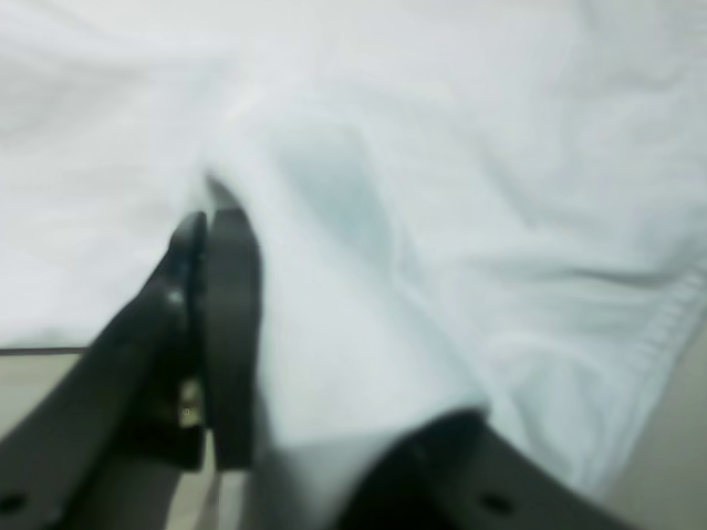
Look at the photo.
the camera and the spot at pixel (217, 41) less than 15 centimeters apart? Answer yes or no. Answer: no
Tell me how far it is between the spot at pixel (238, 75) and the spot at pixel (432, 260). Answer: 96 millimeters
